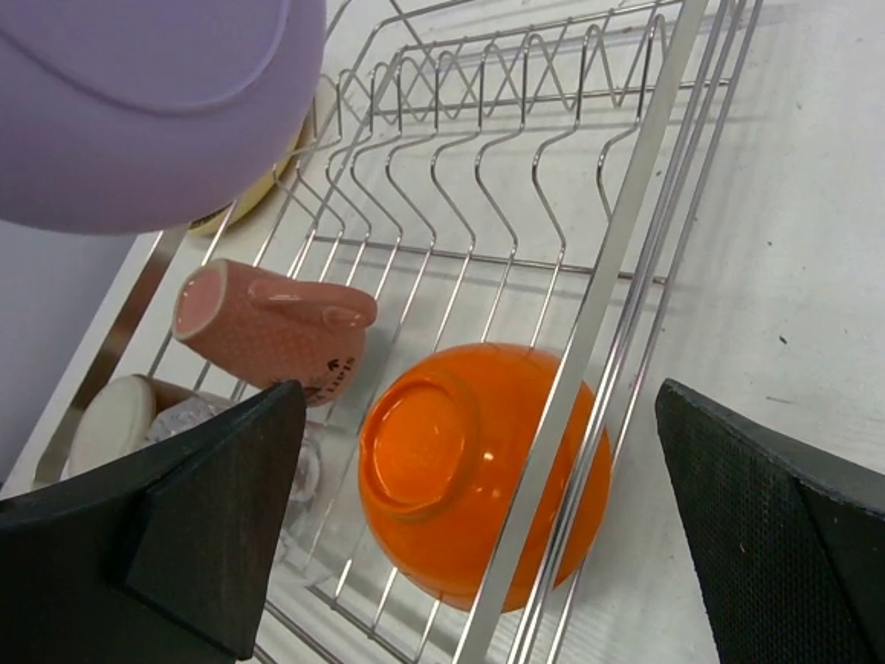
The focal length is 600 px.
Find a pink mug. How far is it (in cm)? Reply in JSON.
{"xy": [271, 328], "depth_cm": 30.7}
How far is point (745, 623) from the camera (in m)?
0.10
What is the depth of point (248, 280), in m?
0.30
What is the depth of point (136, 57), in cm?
17.0
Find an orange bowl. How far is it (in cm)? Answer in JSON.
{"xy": [447, 438], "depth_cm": 22.4}
